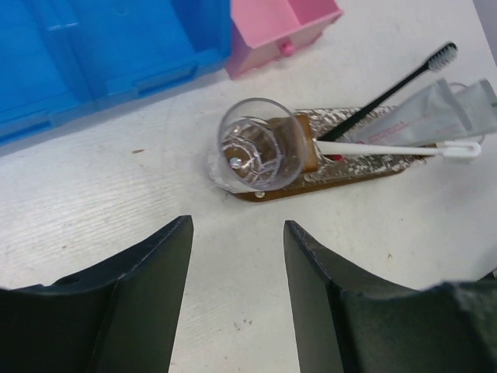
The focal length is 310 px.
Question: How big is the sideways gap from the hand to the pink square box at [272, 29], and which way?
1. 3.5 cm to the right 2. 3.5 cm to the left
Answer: 1

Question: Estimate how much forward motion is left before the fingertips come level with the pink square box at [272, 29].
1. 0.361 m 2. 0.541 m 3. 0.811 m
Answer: 1

